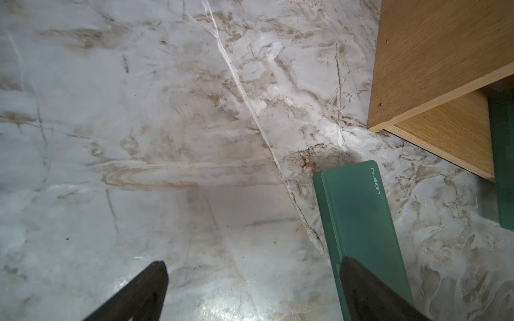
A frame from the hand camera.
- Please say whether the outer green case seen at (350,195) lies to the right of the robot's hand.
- Yes
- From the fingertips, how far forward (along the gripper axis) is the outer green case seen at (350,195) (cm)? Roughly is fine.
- 9 centimeters
